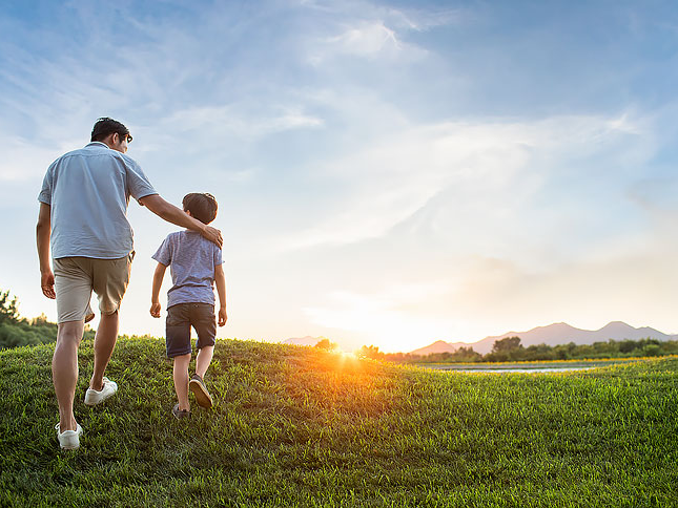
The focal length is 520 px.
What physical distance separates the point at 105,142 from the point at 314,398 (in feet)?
11.6

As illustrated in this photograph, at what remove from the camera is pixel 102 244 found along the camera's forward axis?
4.56m

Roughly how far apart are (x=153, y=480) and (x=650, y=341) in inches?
947

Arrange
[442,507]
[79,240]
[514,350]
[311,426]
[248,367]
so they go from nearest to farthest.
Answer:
[442,507] < [79,240] < [311,426] < [248,367] < [514,350]

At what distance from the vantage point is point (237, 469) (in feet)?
14.8

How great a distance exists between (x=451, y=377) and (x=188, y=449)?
4302 mm

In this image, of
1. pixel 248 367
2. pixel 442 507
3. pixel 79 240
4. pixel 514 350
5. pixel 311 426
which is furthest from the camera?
pixel 514 350

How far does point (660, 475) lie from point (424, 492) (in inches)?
84.2

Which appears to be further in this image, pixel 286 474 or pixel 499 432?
pixel 499 432

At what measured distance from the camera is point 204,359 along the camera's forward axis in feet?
17.3

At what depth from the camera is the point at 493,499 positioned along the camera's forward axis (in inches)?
152

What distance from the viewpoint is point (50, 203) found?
477cm

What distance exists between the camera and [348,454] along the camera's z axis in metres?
4.74

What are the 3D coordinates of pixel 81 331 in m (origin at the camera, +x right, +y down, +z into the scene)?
(-2.26, 0.68, 4.65)

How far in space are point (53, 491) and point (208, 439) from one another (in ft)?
4.24

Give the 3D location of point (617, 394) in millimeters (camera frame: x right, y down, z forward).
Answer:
(3755, 1893, 6918)

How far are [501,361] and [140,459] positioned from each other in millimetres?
20710

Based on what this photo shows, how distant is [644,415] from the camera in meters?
6.01

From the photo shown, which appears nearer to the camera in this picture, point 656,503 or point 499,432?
point 656,503

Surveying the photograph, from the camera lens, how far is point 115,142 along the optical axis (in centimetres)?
510

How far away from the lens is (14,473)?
4.53 metres

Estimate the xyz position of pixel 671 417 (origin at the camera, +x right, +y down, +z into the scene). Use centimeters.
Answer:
(390, 192, 601)

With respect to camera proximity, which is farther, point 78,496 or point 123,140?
point 123,140
